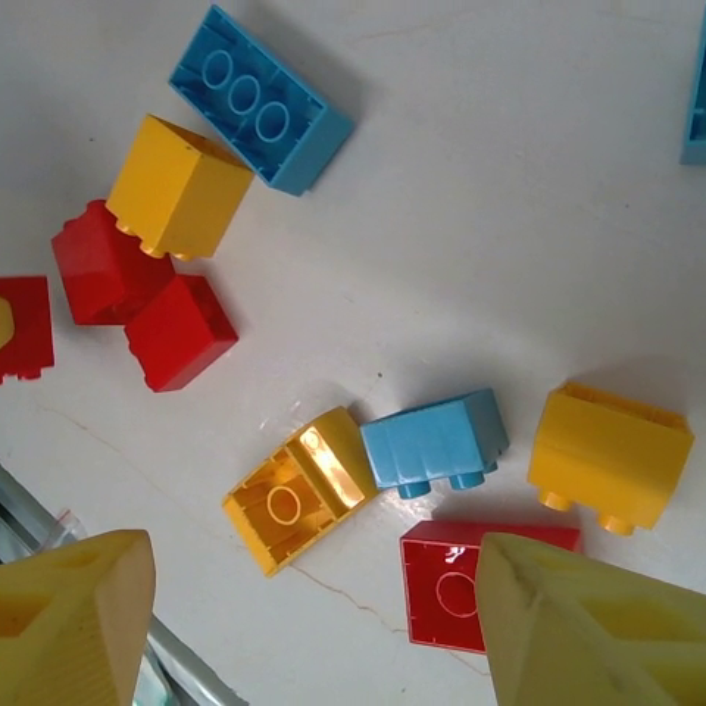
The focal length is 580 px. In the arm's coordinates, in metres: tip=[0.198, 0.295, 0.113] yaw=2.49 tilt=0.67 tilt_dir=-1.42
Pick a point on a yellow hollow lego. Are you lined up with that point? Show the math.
Yellow hollow lego: pixel (299, 490)
Going straight down, the gripper lands at: (445, 474)
Error right in the picture ≈ -0.053 m
Error up in the picture ≈ -0.014 m
Picture right, in the arm's axes = (cos(yaw), sin(yaw)) = (cos(2.49), sin(2.49)) = (-0.795, 0.606)
Picture up, in the arm's axes = (-sin(yaw), cos(yaw)) = (-0.606, -0.795)
Move = error right · picture right + error up · picture up = -0.053 · (-0.795, 0.606) + (-0.014) · (-0.606, -0.795) = (0.051, -0.021) m
Target = tip + move = (0.198, 0.295) + (0.051, -0.021) = (0.249, 0.274) m
Distance to move = √(0.051² + (-0.021)²) = 0.055 m
Lined up (within 0.02 m)? 0.055 ≥ 0.02, so no
